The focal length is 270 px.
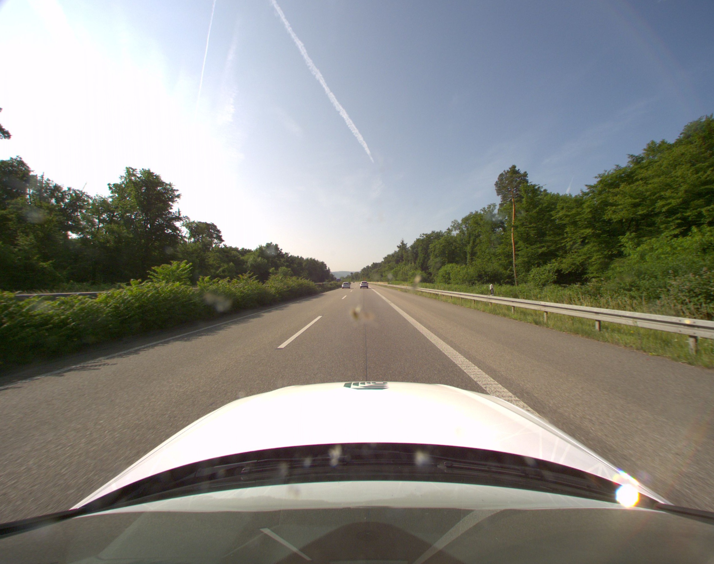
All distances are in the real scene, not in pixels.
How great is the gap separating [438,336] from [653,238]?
97.4ft

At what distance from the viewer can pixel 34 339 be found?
5.31 metres

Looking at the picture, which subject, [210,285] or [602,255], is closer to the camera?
[210,285]

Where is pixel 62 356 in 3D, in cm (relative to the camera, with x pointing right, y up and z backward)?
(-642, -160, -571)

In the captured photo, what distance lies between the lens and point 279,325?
964cm

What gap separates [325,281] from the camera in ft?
175

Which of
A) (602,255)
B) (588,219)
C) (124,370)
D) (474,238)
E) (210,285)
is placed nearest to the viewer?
(124,370)

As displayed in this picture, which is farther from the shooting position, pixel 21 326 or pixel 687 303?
pixel 687 303

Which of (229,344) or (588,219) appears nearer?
(229,344)

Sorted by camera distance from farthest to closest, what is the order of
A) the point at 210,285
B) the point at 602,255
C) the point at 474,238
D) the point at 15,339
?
the point at 474,238 > the point at 602,255 > the point at 210,285 > the point at 15,339

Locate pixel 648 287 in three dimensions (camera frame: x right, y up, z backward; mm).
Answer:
(9899, -231, -9235)

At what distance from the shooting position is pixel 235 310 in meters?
13.7

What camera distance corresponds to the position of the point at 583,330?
7047mm

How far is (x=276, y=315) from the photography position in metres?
12.6

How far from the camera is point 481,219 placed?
5399 centimetres

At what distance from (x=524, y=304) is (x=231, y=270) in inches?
2717

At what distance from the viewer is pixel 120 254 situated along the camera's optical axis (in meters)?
39.5

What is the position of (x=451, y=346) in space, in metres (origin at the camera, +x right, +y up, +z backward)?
(2.10, -1.52, -6.27)

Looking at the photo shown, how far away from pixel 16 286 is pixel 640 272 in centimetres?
4605

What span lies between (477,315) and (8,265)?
4078 cm

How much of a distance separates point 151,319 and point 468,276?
131 ft

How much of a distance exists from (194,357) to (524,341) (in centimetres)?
745

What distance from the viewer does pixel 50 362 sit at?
5.51 metres
